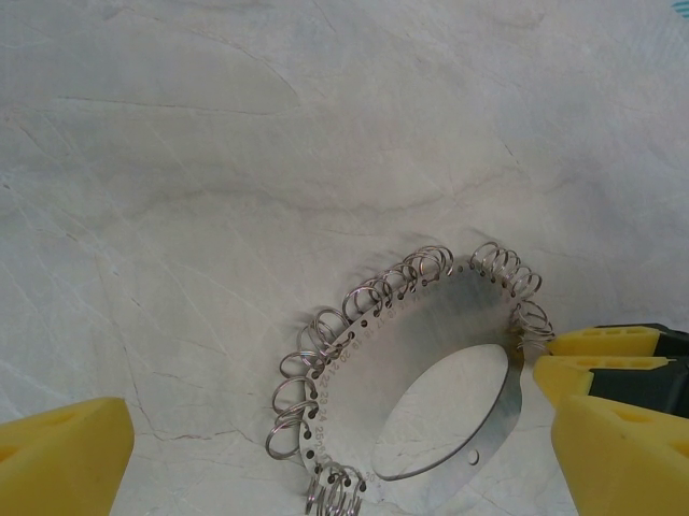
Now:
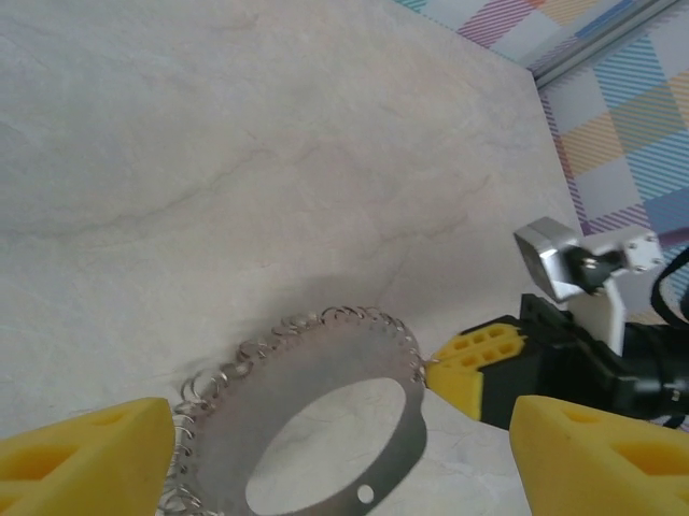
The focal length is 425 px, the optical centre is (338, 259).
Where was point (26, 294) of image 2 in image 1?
[259, 263]
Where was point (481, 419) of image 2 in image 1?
moved
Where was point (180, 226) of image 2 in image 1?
[416, 232]
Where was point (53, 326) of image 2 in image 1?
[273, 305]
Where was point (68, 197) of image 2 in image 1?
[320, 170]
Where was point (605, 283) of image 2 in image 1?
out of view
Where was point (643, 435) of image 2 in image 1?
on the gripper
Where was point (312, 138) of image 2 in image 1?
[570, 167]
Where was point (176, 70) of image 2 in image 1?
[450, 59]
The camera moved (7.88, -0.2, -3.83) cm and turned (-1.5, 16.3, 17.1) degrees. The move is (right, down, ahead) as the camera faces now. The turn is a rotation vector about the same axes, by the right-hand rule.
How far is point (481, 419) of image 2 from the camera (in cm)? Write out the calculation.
Match in image 1: it moved, so can't triangulate
Estimated depth ≈ 25.2 cm
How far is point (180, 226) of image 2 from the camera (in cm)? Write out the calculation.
Match in image 1: (416, 232)
Lens distortion: small
Corrected for the turn = (416, 232) rotated by (1.5, -16.3, -17.1) degrees = (283, 217)
Parallax in x = 283 - 180 = 103 px
Pixels from centre = 283 - 338 = -55 px
Depth = (focal length × move right - pixels from centre × move ahead) / parallax = (425 × 7.88 - (-55) × (-3.83)) / 103 = (3349 - 210.65) / 103 = 3138.35 / 103 = 30.5 cm
